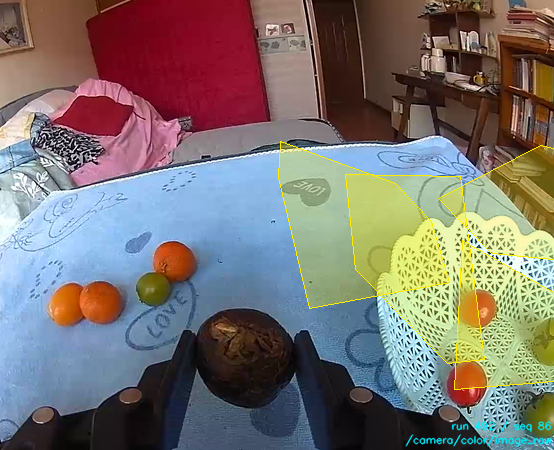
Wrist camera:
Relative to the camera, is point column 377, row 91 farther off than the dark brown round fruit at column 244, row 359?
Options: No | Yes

Yes

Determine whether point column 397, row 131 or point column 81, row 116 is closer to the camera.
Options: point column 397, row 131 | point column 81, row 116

point column 81, row 116

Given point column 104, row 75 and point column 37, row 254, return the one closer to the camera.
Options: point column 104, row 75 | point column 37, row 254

point column 37, row 254

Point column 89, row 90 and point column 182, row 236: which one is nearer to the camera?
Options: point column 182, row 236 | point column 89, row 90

point column 182, row 236

